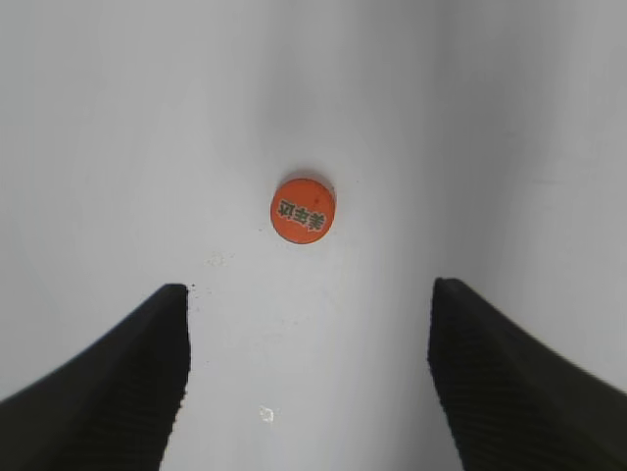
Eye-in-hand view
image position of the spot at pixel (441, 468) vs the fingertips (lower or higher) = lower
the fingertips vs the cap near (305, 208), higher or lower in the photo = lower
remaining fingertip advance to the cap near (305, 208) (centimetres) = 9.2
